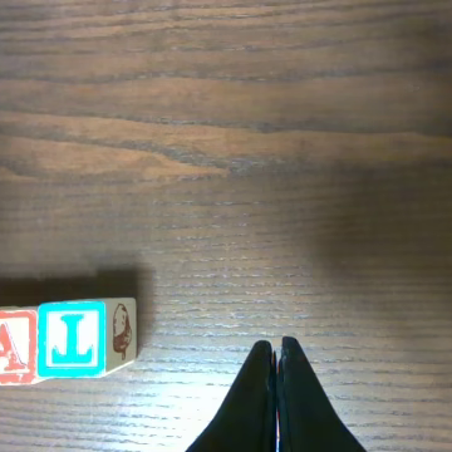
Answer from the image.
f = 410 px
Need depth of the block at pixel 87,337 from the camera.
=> approximately 16.3cm
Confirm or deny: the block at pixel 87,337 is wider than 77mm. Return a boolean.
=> false
